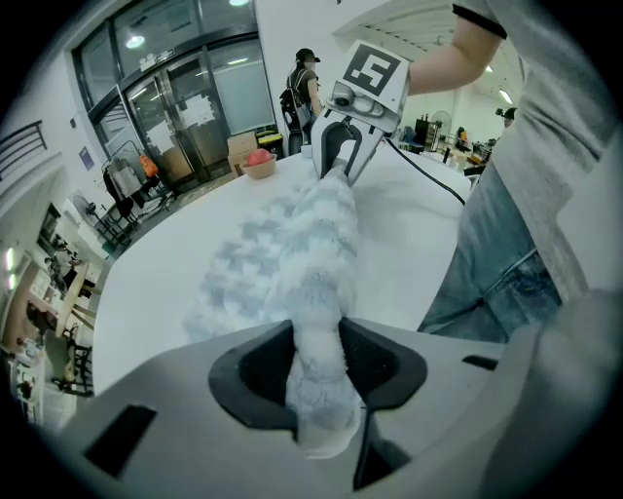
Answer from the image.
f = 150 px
I'd like to know which is nearer the camera: the spot at pixel (368, 331) or the spot at pixel (420, 326).
spot at pixel (368, 331)
Say the depth of the spot at pixel (440, 228). Give it in cm. Leave out the unit.
22.7
Depth check: which is nearer the camera, the spot at pixel (389, 341) or the spot at pixel (340, 256)?
spot at pixel (389, 341)
In terms of distance from the camera, does the spot at pixel (431, 258) exceed the spot at pixel (335, 203)?
yes
How far from the spot at pixel (340, 256) is the spot at pixel (335, 203) (cm)? Leave out the unit.
6.1
Find the distance between the spot at pixel (389, 341) and the spot at pixel (431, 258). Give it in cm. Leave out the unit.
19.1
Determine the distance from the spot at pixel (368, 331) to the spot at pixel (420, 326). Give it in cm. Leave out the unit.
11.5
